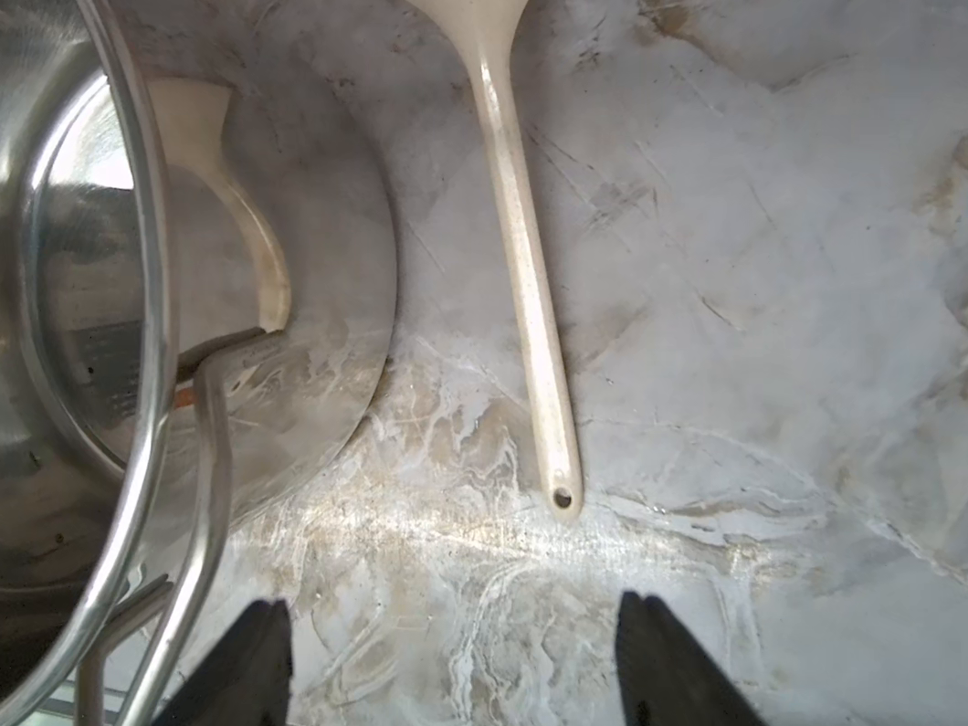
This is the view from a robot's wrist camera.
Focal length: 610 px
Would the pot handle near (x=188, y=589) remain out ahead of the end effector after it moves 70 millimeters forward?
No.
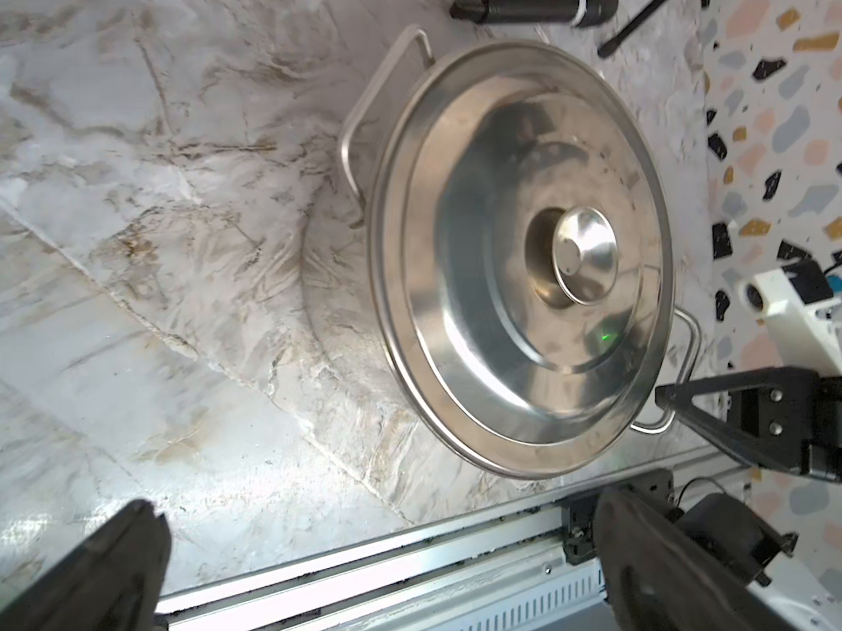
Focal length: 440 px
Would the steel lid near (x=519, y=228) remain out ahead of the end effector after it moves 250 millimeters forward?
No.
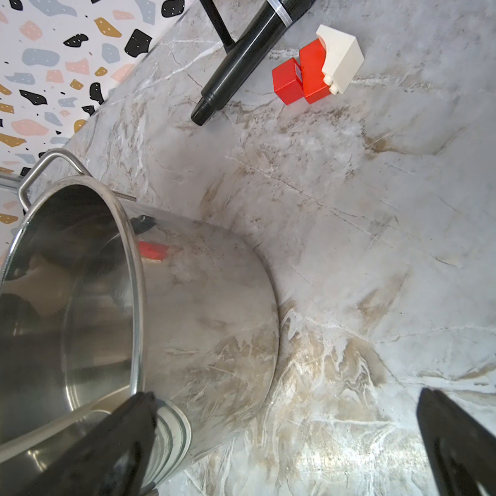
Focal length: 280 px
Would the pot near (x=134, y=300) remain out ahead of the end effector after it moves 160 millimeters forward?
No.
